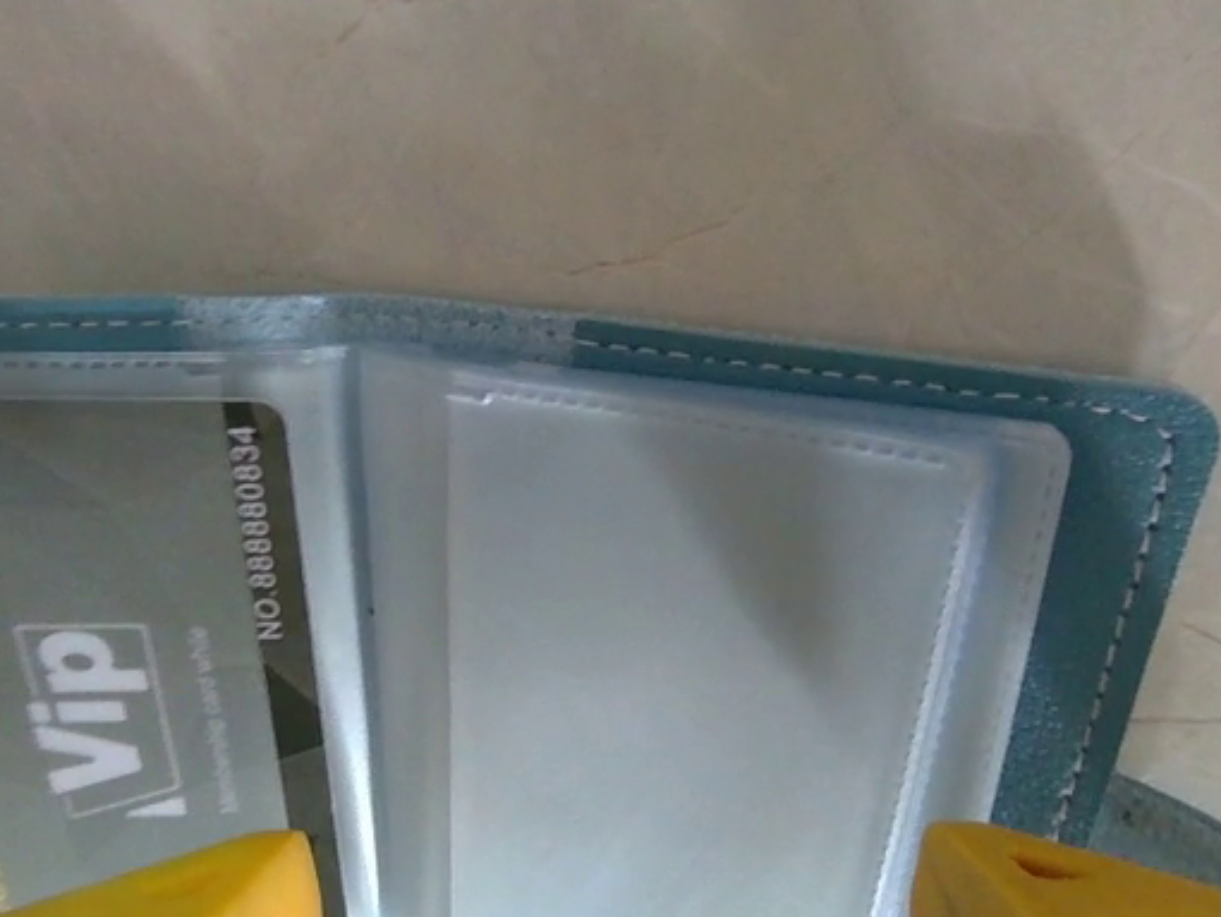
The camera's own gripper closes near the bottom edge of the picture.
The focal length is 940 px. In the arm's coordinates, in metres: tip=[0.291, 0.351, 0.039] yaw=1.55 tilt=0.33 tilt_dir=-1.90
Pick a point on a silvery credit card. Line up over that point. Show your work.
Silvery credit card: at (77, 666)
Where the gripper would land: (661, 770)
Gap right in the image ≈ -0.069 m
Gap up in the image ≈ 0.010 m
Image right, in the arm's axes = (cos(yaw), sin(yaw)) = (cos(1.55), sin(1.55)) = (0.021, 1.000)
Image up, in the arm's axes = (-sin(yaw), cos(yaw)) = (-1.000, 0.021)
Move = gap right · image right + gap up · image up = -0.069 · (0.021, 1.000) + 0.010 · (-1.000, 0.021) = (-0.011, -0.069) m
New position = tip + move = (0.291, 0.351) + (-0.011, -0.069) = (0.280, 0.282) m
Distance to move = √((-0.011)² + (-0.069)²) = 0.070 m
Already lined up (within 0.02 m)? 0.070 ≥ 0.02, so no
